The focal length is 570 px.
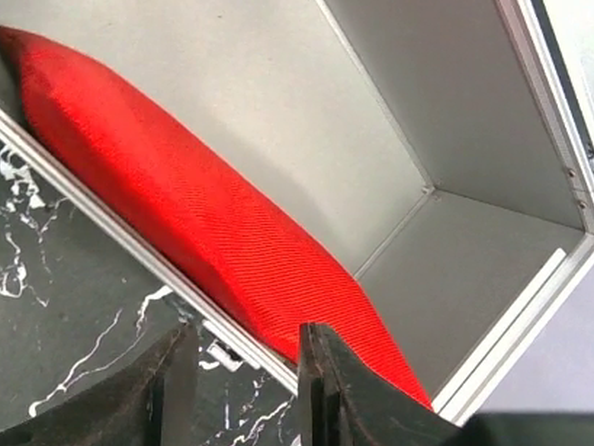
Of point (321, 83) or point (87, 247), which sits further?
point (321, 83)

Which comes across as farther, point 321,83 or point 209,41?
point 321,83

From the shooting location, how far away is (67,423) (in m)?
0.076

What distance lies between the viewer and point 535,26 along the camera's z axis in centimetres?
22.9

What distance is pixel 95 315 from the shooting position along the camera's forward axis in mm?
276

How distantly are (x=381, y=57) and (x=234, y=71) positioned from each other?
3.28 inches

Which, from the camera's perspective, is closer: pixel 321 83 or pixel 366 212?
pixel 321 83

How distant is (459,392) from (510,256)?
0.262 feet

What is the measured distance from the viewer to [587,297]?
0.377 metres

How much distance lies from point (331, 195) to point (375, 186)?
31 mm

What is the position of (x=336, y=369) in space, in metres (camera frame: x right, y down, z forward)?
(0.007, 0.027, 0.103)

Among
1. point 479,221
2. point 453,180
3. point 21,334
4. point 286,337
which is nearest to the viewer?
point 286,337

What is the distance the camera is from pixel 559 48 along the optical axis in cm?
23.2

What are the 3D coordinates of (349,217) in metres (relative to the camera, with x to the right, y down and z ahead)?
(0.031, -0.003, 0.340)

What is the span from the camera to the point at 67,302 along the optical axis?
0.879ft

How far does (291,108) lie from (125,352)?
153mm

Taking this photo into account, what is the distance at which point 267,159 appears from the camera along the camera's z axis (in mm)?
304

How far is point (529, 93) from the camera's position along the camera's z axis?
0.853 ft

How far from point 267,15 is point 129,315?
6.44 inches

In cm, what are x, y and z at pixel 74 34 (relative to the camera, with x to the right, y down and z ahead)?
(-9.3, -7.9, 24.1)

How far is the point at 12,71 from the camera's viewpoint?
0.760 feet

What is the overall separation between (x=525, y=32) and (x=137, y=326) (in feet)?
0.729

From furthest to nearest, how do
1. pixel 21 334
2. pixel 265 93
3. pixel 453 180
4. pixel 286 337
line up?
pixel 453 180
pixel 265 93
pixel 21 334
pixel 286 337
